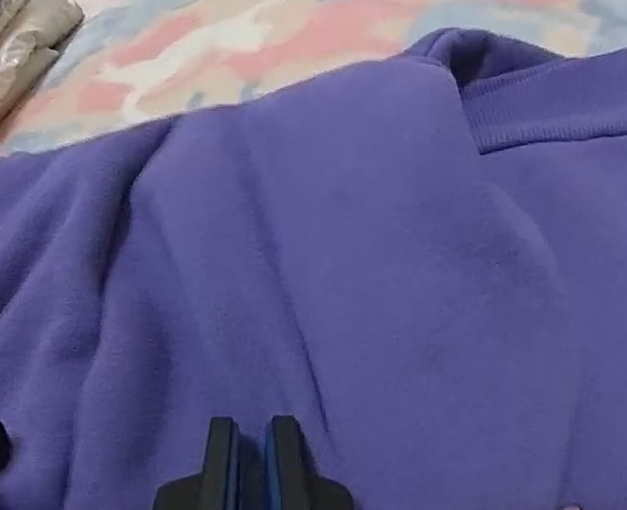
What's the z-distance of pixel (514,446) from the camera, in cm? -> 10.3 cm
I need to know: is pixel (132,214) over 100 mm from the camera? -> Yes
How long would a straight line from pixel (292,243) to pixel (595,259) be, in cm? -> 8.7 cm
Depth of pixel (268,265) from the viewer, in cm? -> 14.9 cm
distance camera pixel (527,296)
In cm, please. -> 11.9 cm
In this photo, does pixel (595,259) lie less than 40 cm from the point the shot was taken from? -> Yes
